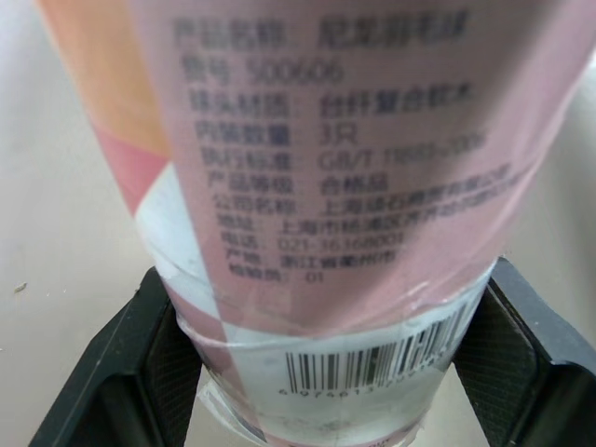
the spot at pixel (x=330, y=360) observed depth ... 5 centimeters
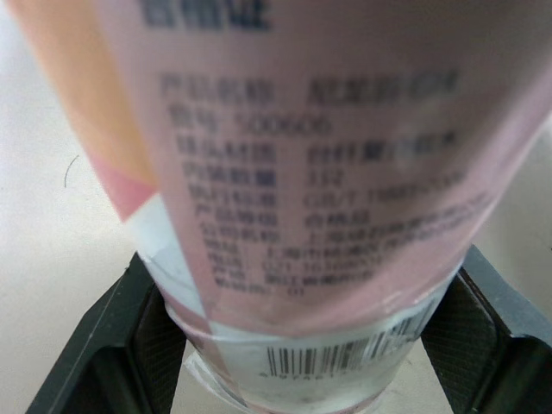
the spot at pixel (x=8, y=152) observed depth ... 13 centimeters
